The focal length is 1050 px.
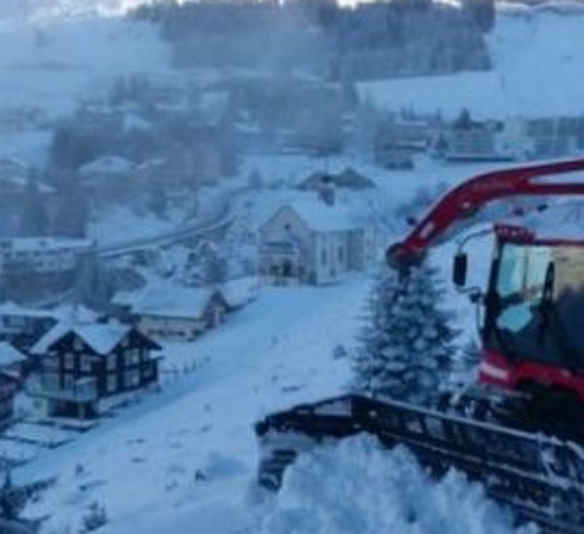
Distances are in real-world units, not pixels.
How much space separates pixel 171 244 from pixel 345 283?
17074 mm

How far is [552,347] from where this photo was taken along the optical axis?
28.1 ft

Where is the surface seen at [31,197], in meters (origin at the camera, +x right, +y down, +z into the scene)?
(-18.04, -4.84, 71.89)

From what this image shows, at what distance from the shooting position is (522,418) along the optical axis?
872 cm

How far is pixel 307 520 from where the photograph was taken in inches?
289

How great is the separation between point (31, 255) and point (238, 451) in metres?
43.0

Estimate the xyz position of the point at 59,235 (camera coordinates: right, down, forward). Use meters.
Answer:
(-15.99, -2.14, 71.54)

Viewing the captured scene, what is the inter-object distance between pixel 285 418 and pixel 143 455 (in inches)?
811

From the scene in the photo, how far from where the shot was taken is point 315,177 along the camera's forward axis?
7811 centimetres

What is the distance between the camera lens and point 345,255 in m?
61.9

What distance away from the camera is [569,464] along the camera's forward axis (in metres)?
6.87

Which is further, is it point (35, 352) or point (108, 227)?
point (108, 227)

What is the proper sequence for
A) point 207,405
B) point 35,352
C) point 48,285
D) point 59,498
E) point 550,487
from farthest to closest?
1. point 48,285
2. point 35,352
3. point 207,405
4. point 59,498
5. point 550,487

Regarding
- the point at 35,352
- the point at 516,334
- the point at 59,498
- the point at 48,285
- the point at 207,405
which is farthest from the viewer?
the point at 48,285

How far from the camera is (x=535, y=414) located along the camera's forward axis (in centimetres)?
866

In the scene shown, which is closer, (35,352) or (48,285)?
(35,352)

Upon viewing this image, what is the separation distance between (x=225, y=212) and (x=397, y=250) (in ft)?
225

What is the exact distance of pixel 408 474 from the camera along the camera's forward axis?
7.66m

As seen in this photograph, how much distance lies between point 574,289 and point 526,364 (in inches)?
29.3

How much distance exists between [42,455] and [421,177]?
160 ft

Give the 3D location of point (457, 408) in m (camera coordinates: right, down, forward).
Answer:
(1.41, 1.20, 9.10)

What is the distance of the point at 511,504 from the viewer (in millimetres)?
7217
